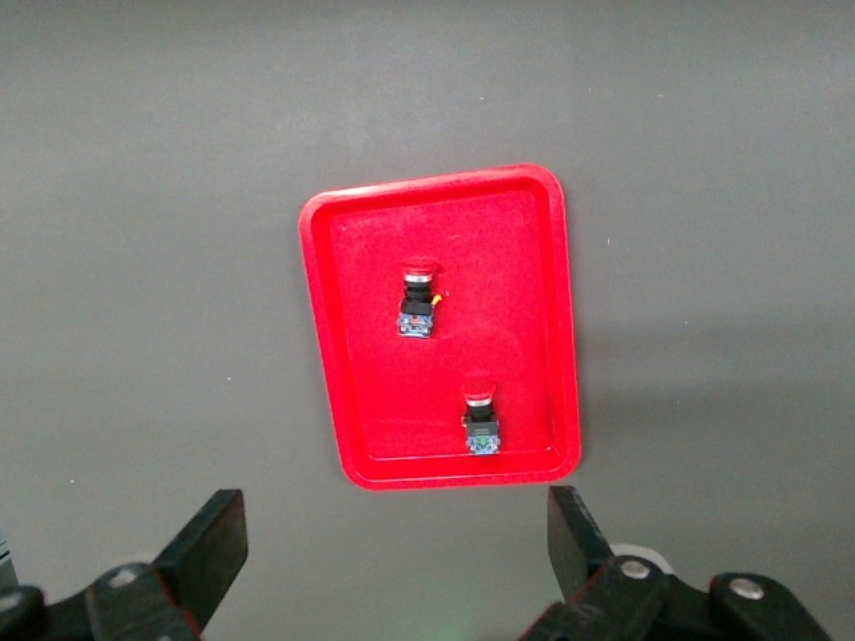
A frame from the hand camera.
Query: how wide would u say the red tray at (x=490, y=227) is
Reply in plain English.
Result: The red tray at (x=490, y=227) is roughly 0.267 m across.
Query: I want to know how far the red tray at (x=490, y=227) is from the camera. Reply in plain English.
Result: The camera is separated from the red tray at (x=490, y=227) by 0.528 m.
